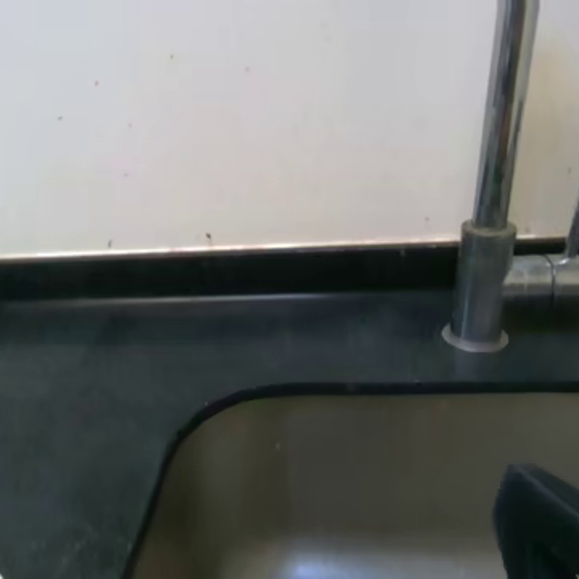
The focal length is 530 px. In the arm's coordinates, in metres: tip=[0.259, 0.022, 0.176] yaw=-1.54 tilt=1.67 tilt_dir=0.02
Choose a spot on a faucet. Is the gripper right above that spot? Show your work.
Faucet: at (507, 161)
Where the gripper would land: below the picture
Gap right in the picture ≈ 0.165 m
Gap up in the picture ≈ 0.316 m
Picture right, in the arm's axes = (cos(yaw), sin(yaw)) = (cos(-1.54), sin(-1.54)) = (0.031, -1.000)
Picture up, in the arm's axes = (-sin(yaw), cos(yaw)) = (1.000, 0.031)
Move = gap right * picture right + gap up * picture up = 0.165 * (0.031, -1.000) + 0.316 * (1.000, 0.031) = (0.321, -0.155) m
New position = tip + move = (0.259, 0.022) + (0.321, -0.155) = (0.580, -0.133) m
Length of the move = sqrt(0.321^2 + (-0.155)^2) = 0.356 m
Lined up (within 0.02 m)? 0.356 >= 0.02, so no
